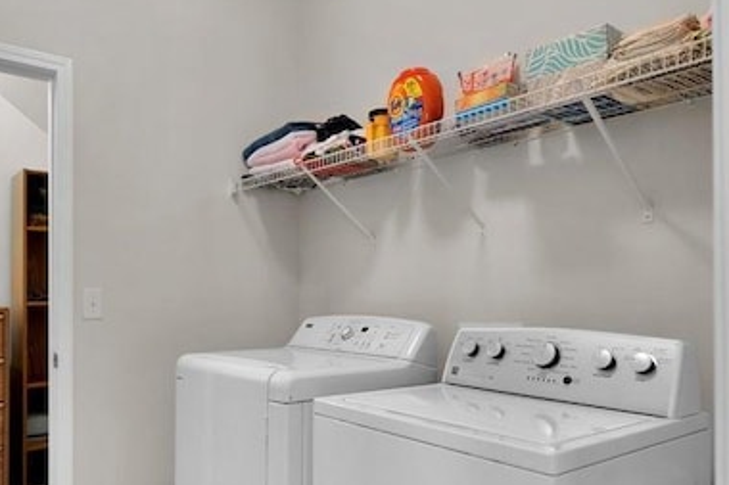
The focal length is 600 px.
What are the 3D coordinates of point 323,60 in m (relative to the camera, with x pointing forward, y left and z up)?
(2.80, 0.20, 0.82)

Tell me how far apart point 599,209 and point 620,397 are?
0.62 meters

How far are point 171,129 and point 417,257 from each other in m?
1.14

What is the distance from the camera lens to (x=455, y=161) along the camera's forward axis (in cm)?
221

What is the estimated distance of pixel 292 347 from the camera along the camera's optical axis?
7.83ft

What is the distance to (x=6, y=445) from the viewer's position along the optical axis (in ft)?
8.20

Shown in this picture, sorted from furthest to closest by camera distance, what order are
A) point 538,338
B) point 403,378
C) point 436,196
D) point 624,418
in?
point 436,196
point 403,378
point 538,338
point 624,418

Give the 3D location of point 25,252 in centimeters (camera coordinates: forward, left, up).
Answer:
(290, 173, -5)

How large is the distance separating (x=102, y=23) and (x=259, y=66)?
2.37ft

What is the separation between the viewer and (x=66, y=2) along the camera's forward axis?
7.27ft

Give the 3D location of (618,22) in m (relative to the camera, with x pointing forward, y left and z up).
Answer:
(1.80, -0.69, 0.60)

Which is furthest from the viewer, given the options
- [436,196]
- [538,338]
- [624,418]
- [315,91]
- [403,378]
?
[315,91]

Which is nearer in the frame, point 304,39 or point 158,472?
point 158,472

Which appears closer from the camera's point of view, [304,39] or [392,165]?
[392,165]

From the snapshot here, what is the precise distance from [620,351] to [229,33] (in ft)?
6.88

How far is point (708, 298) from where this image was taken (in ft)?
5.15

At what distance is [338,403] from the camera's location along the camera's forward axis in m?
1.40

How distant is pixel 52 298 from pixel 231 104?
1.14 meters

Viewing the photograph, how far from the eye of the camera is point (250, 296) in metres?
2.64

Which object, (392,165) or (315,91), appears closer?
(392,165)

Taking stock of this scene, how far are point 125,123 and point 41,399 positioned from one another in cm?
155

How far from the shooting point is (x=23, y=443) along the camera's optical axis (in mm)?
2708

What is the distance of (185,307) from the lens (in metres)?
2.43
